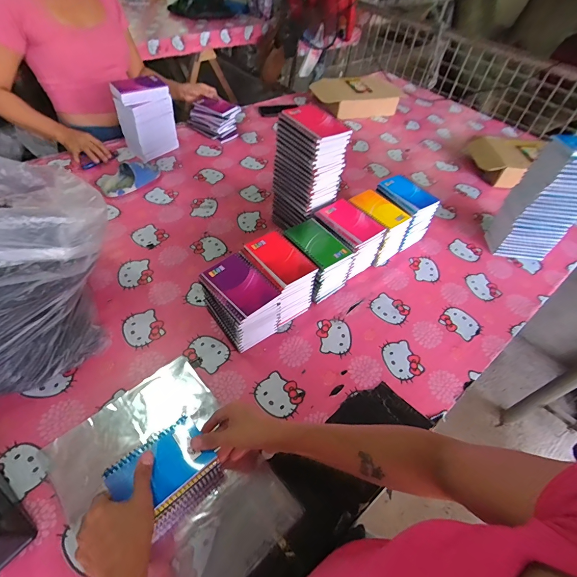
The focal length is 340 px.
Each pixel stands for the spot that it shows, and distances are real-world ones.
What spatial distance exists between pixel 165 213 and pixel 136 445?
59.9 centimetres

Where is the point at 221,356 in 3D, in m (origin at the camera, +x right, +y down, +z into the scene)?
(-0.130, 0.132, 0.653)

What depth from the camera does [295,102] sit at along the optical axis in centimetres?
147.5

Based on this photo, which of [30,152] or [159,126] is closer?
[159,126]

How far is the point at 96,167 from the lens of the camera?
1.031m

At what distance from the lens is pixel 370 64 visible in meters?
1.924

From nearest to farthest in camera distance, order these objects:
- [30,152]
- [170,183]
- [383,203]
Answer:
1. [383,203]
2. [170,183]
3. [30,152]

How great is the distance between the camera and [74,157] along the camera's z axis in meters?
1.009

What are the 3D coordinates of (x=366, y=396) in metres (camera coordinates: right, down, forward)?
(0.147, 0.203, 0.631)

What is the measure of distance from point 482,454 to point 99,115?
136.6 centimetres

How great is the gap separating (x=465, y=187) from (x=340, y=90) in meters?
0.647

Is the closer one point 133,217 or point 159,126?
point 133,217

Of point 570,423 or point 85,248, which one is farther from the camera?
point 570,423

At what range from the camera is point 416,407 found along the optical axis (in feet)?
2.059

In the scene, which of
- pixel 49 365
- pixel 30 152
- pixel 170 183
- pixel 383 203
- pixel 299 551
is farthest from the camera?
pixel 30 152

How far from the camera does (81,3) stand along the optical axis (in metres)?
0.985

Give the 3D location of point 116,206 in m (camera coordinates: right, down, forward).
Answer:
(-0.468, -0.223, 0.916)

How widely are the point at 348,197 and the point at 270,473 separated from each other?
0.831 m

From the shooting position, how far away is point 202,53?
2165 mm

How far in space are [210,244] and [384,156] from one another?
793mm

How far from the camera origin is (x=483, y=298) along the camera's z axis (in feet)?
2.762

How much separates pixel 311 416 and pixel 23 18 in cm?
127.3

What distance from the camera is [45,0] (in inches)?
36.75
